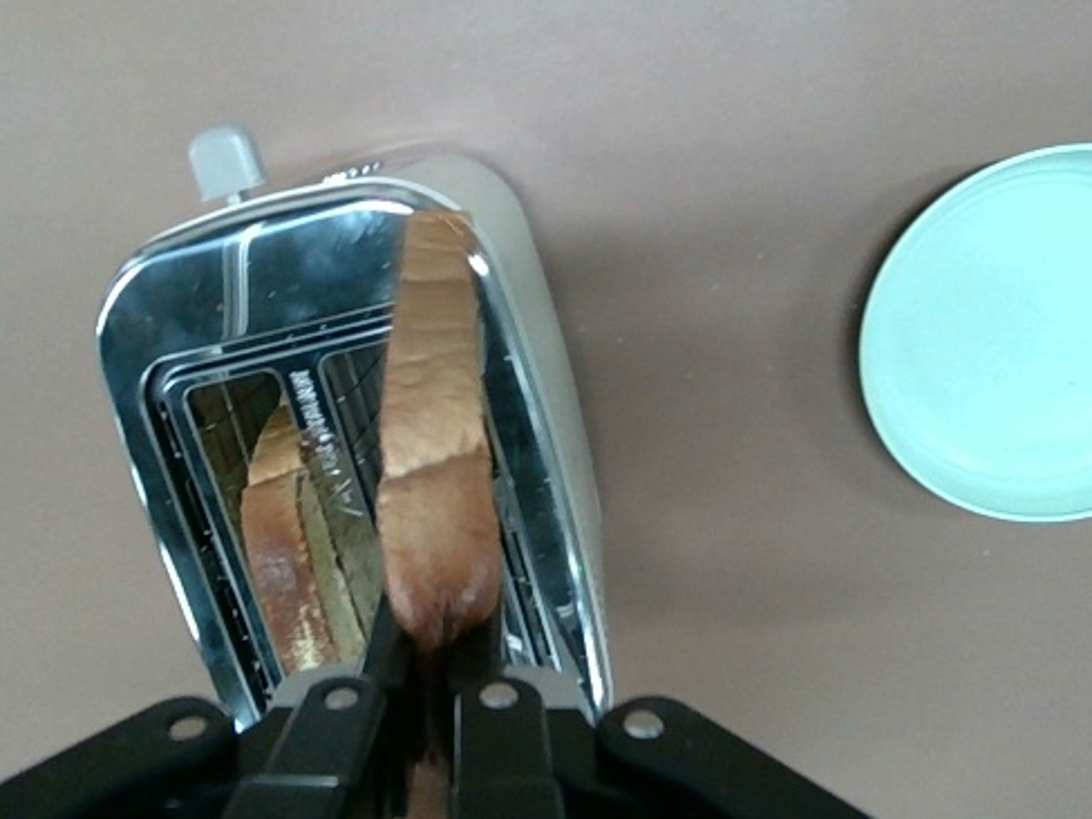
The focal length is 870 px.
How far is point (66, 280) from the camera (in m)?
0.489
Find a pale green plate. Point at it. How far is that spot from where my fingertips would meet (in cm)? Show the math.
Where the fingertips would meet: at (440, 628), depth ≈ 16.4 cm
Pale green plate: at (1032, 330), depth ≈ 45.2 cm
Forward = object depth - fingertip depth = 45.2 - 16.4 = 28.8 cm
Right of the fingertips ≈ 29.2 cm
Down from the fingertips ≈ -4.7 cm
Total distance = √(forward² + right² + down²) = √(28.8² + 29.2² + (-4.7)²) = 41.3 cm
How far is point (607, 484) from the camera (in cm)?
49.3
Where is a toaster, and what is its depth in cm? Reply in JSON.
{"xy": [247, 312], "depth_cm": 29.3}
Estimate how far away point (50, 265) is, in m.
0.487
